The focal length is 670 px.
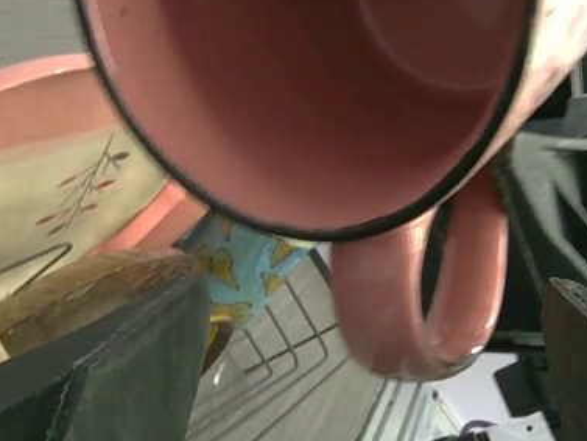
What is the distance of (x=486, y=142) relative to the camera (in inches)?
3.96

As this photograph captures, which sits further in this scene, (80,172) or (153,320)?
(80,172)

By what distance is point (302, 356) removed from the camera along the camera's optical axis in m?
0.71

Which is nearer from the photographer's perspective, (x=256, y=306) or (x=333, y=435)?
(x=256, y=306)

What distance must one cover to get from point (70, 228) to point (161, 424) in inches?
13.69

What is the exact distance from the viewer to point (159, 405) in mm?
122

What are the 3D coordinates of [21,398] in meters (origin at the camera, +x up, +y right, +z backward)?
(-0.021, -0.031, -0.083)

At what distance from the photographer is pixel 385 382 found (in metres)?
0.81

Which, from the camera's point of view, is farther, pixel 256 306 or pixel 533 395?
pixel 256 306

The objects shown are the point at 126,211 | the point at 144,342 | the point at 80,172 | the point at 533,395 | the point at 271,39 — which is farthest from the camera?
the point at 126,211

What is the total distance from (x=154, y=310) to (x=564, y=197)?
130 mm

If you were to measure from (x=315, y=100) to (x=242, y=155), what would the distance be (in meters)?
0.03

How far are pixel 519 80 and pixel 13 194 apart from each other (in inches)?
12.98

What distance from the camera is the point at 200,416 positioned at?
1.815 feet

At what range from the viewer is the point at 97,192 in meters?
0.43

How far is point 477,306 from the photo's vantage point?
6.12 inches

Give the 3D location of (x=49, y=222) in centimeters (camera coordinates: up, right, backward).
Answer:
(-0.1, -14.4, -42.4)

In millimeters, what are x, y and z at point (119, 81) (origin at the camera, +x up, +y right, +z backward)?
(25, -30, -124)

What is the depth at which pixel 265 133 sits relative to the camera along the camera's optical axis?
0.465 ft

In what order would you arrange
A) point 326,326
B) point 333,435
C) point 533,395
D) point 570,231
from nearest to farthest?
point 570,231, point 533,395, point 333,435, point 326,326

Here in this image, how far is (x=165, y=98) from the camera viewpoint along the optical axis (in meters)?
0.13

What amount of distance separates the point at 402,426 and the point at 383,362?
697 millimetres

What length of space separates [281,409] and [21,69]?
0.42 metres
